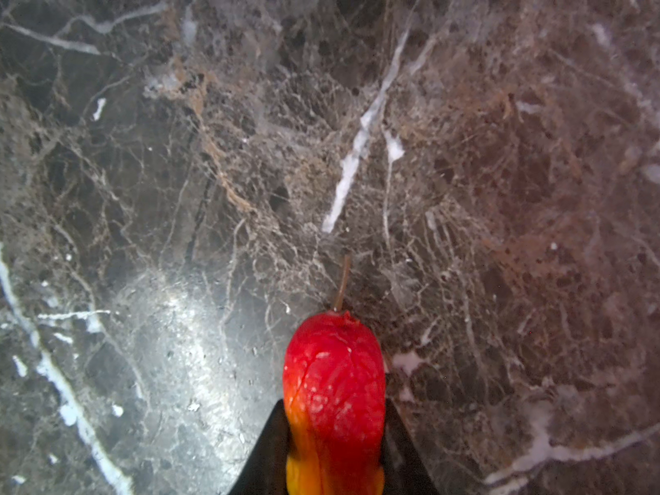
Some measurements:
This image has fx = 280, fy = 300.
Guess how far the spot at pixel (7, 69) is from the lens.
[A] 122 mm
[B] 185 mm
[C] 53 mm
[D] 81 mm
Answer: A
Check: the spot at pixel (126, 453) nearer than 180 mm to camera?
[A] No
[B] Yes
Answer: B
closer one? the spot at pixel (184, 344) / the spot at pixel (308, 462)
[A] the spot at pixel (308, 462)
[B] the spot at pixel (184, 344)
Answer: A
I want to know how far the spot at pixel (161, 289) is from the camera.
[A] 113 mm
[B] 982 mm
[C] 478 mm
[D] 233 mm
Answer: A
